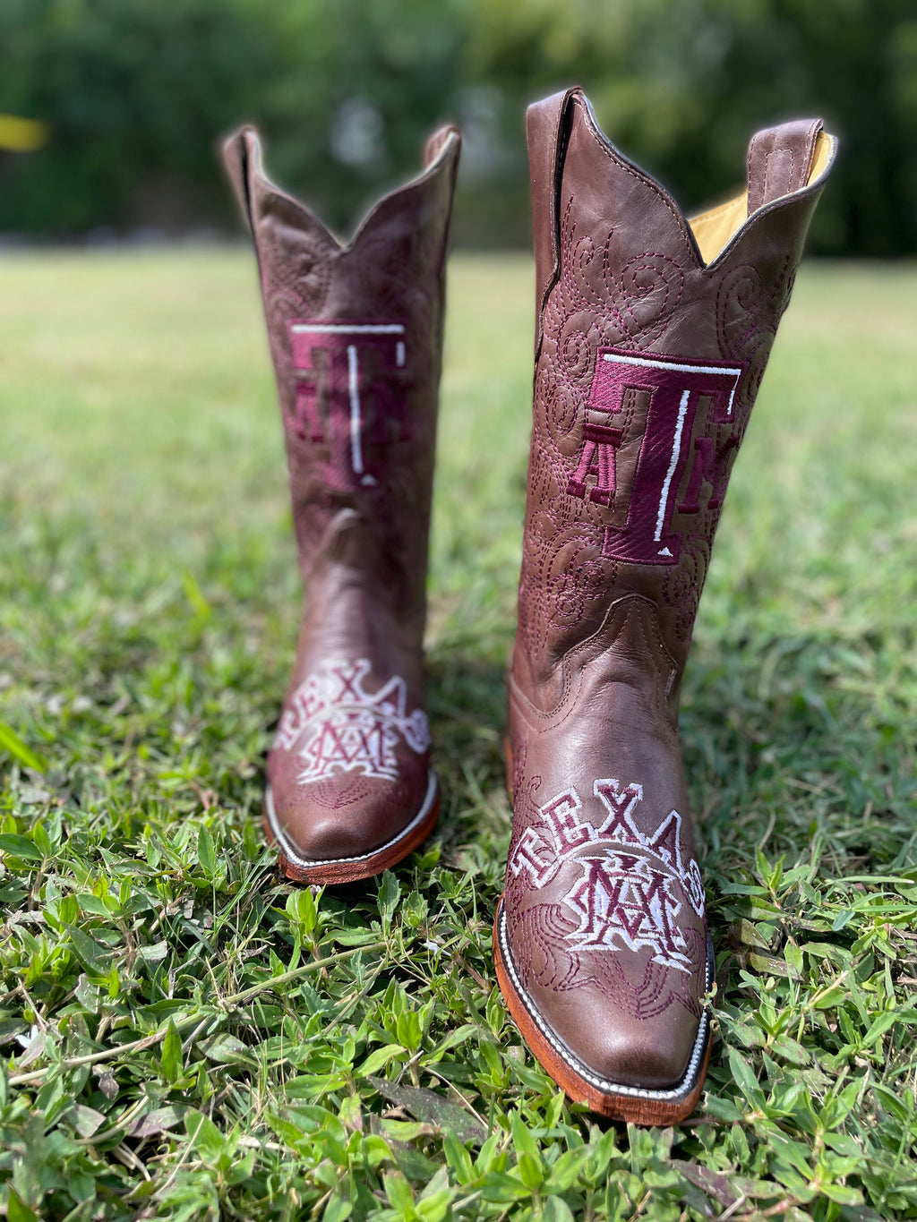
Query: Compute the depth of the cowboy boot at (626, 595) in camera coordinates.
[A] 282 millimetres [B] 459 millimetres
Result: [B] 459 millimetres
Query: Tell me how far into the scene the boot welt at (587, 1078) sits, measured from the camera.
[A] 392 millimetres [B] 185 millimetres
Result: [A] 392 millimetres
Query: I want to know how far the boot welt at (587, 1078) is from the boot vamp at (608, 886).
[A] 38 millimetres [B] 67 millimetres
Result: [B] 67 millimetres
Query: How far into the scene is the boot pull strap at (545, 190), counting from the camera?
[A] 438 millimetres [B] 147 millimetres [C] 254 millimetres
Result: [A] 438 millimetres
Query: which one is more distant the point at (347, 601) or the point at (578, 600)
[A] the point at (347, 601) [B] the point at (578, 600)
Result: [A] the point at (347, 601)
Query: At what distance from the camera does the boot shaft at (641, 379) appear?
[A] 111 millimetres [B] 217 millimetres [C] 426 millimetres
Result: [C] 426 millimetres
